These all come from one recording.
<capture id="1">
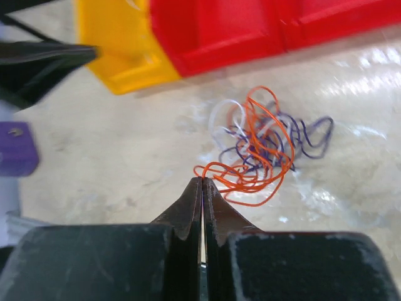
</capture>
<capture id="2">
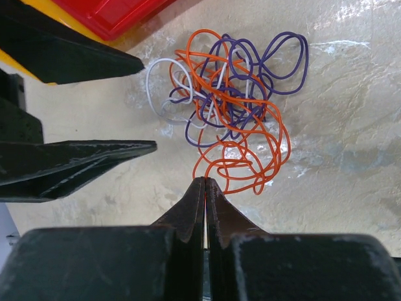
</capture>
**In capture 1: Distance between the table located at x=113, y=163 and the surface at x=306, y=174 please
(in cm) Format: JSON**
{"estimate_cm": 29.8}

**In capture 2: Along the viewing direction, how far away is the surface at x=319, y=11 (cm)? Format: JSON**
{"estimate_cm": 16.8}

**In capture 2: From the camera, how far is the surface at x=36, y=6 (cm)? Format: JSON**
{"estimate_cm": 20.9}

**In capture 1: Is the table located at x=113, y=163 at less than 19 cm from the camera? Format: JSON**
{"estimate": false}

